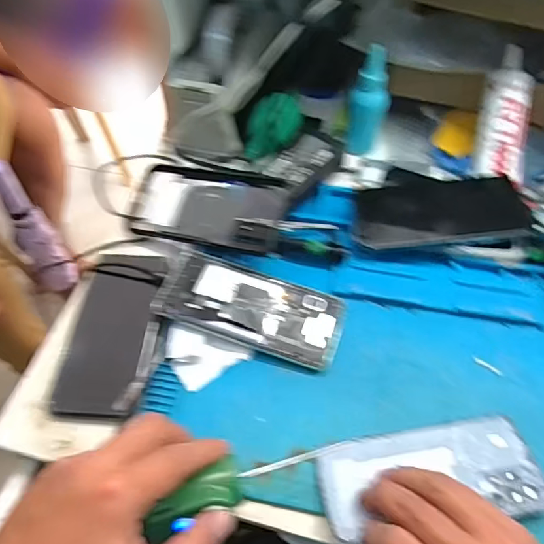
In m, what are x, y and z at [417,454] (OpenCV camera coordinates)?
(0.109, 0.137, 0.363)

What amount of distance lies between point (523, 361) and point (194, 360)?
0.905 ft

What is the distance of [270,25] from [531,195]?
1.200ft

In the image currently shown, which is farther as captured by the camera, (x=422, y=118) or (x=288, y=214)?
(x=422, y=118)

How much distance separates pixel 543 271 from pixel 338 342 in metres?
0.210

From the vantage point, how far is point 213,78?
1.835 ft

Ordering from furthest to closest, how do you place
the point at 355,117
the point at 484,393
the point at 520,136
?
the point at 355,117
the point at 520,136
the point at 484,393

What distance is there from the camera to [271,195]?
46.7 centimetres

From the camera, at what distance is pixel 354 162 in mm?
539

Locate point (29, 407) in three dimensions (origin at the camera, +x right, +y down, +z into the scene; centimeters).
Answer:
(-19.5, 10.9, 39.0)

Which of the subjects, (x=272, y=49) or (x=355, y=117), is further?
(x=355, y=117)

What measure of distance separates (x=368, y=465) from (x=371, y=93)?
14.59 inches

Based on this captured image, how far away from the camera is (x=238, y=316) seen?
422 millimetres

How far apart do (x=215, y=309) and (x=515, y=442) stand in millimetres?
260

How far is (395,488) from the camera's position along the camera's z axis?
12.00 inches

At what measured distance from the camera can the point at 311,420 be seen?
0.384 meters

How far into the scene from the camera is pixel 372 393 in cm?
39.6

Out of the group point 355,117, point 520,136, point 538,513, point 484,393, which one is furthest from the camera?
point 355,117

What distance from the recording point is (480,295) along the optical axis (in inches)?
17.53

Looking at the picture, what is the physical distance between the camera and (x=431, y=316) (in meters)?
0.434

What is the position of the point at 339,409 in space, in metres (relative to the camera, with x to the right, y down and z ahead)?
(0.054, 0.110, 0.389)

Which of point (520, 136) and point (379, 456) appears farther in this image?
point (520, 136)

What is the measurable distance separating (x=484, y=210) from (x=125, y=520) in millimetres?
405
